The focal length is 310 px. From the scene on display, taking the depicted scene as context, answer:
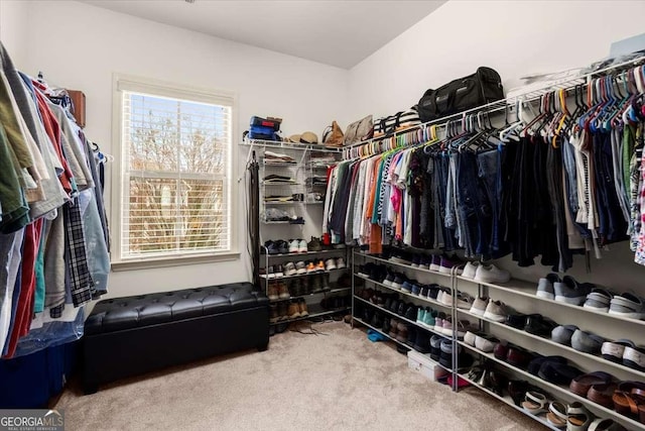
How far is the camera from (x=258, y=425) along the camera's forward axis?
67.9 inches

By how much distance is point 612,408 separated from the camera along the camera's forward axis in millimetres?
1400

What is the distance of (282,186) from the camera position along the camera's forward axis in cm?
331

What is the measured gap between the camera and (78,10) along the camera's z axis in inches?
97.7

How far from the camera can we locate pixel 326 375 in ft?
7.30

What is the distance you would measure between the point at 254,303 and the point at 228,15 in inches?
98.3

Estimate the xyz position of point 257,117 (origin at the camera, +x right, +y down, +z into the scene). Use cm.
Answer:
(-63, -95, 297)

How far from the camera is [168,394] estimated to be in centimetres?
203

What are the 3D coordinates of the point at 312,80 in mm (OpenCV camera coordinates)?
(-112, -1576, 3566)

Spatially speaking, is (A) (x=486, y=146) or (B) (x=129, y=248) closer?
(A) (x=486, y=146)

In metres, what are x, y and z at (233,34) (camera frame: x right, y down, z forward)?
(-0.87, -1.76, 2.98)

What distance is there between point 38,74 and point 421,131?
2767mm

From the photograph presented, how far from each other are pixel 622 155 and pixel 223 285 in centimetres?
293

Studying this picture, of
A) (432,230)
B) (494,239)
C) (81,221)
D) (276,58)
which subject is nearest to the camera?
(81,221)

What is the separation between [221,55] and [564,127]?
9.62 ft

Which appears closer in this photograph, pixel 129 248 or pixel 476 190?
pixel 476 190

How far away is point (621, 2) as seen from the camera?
158 centimetres

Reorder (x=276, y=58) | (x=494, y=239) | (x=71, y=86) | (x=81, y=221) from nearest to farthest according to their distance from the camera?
(x=81, y=221) → (x=494, y=239) → (x=71, y=86) → (x=276, y=58)

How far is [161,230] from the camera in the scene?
2830mm

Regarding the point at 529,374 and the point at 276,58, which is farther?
the point at 276,58

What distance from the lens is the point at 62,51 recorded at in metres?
2.44

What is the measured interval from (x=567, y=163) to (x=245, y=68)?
2912 millimetres

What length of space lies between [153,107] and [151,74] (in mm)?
290
